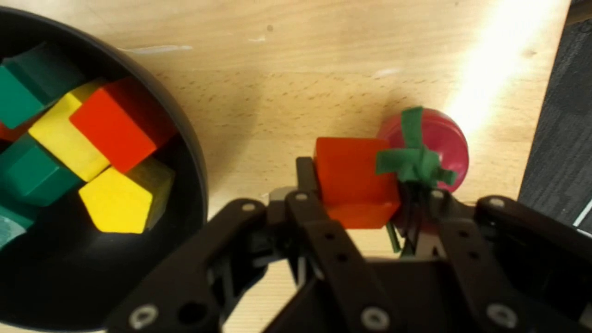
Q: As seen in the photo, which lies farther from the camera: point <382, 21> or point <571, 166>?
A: point <571, 166>
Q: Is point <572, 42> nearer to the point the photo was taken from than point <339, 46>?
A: No
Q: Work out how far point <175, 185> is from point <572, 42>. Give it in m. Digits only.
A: 1.235
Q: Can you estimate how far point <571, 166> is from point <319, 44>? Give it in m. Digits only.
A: 1.331
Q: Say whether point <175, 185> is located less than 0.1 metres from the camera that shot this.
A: No
